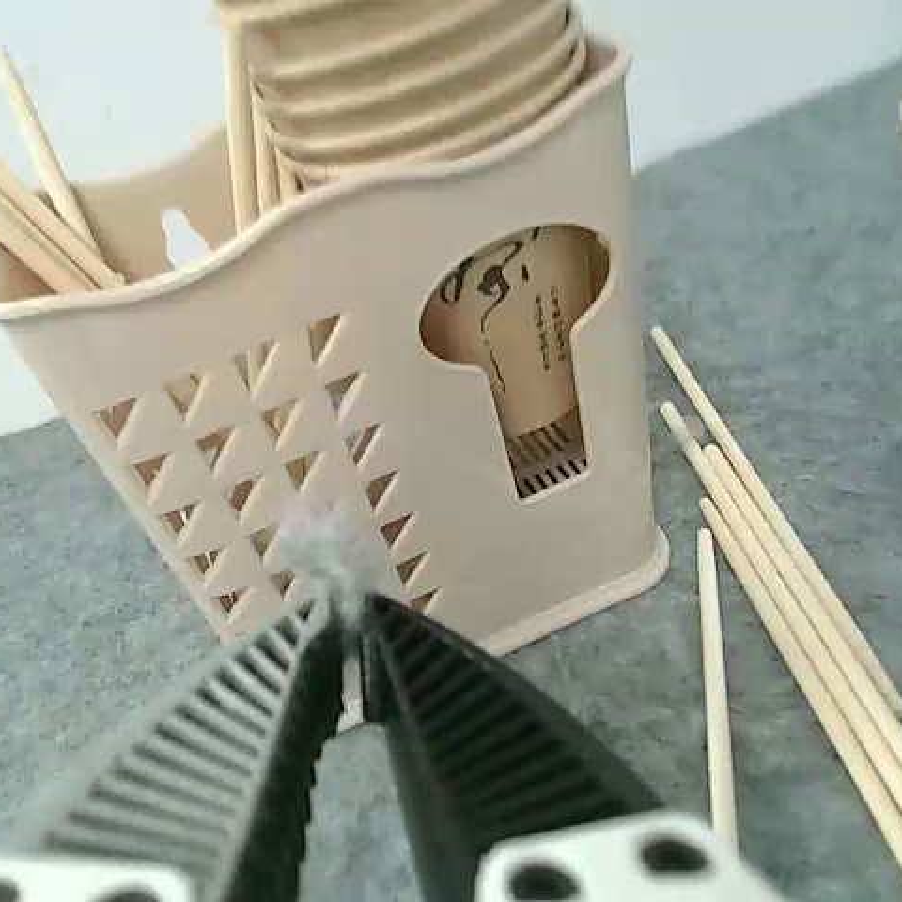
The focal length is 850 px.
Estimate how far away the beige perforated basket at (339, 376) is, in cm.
20.2
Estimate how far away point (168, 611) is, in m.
0.318
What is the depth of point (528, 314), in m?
0.202
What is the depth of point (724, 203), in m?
0.436
